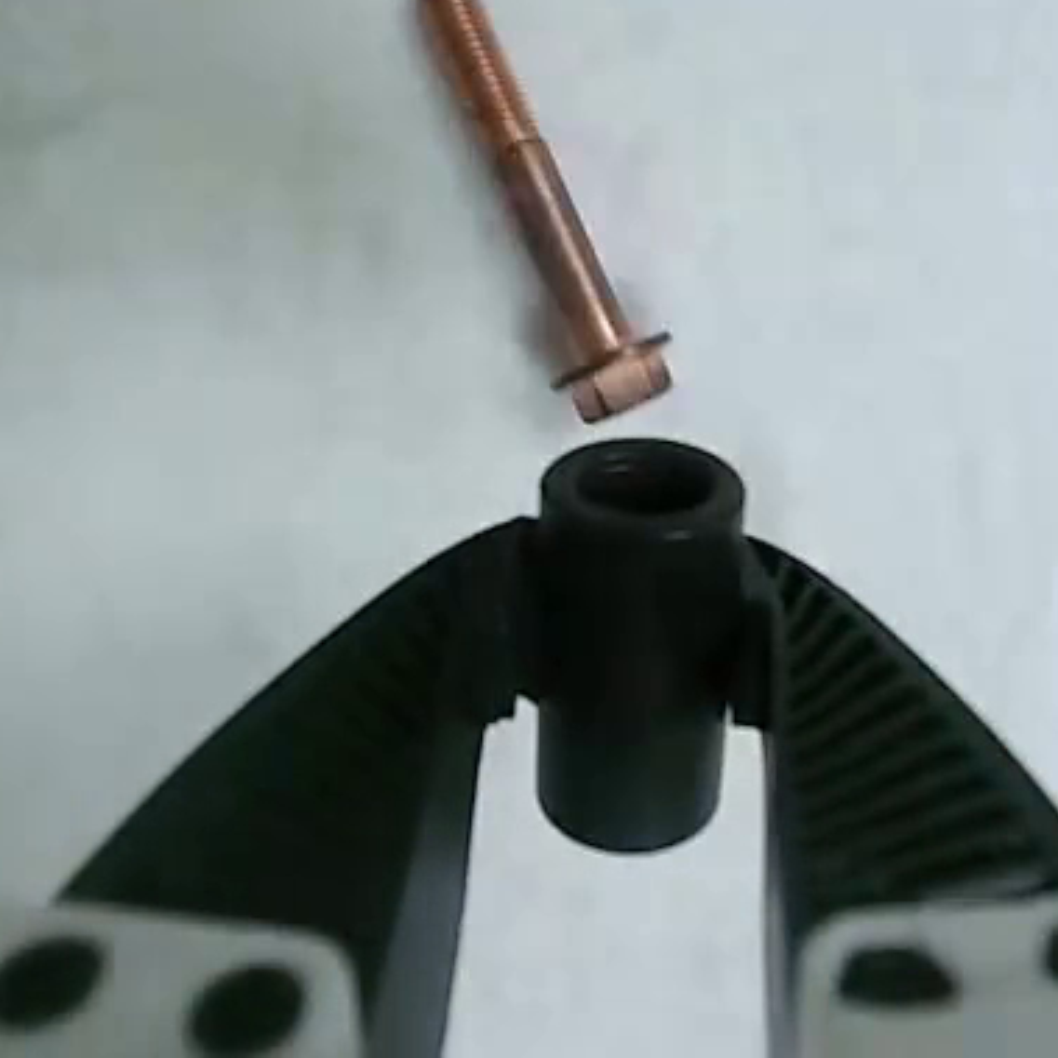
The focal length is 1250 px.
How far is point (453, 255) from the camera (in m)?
0.199
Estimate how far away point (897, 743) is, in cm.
10.1
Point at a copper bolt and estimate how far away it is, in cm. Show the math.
Location: (623, 372)
Edge pixels: (427, 29), (634, 402)
Size in pixels = √((634 - 427)² + (402 - 29)²) = 427 px
Real size ≈ 6.5 cm
Depth = focal length × real size / size in pixels = 1250 × 6.5 / 427 = 19.0 cm
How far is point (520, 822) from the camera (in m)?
0.207
